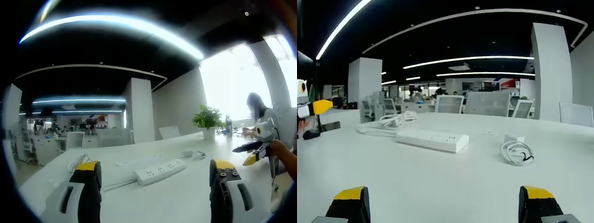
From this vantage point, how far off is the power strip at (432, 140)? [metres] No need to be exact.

Approximately 0.3 meters.

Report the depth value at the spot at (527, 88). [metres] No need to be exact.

Approximately 4.1 meters.

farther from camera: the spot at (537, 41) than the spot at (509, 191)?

Yep.

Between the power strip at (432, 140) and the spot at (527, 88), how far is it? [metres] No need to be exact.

Approximately 4.8 meters.

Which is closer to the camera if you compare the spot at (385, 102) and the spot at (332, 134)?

The spot at (332, 134).

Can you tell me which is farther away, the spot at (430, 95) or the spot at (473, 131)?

The spot at (430, 95).

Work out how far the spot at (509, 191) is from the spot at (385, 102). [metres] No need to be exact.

Approximately 3.8 meters.

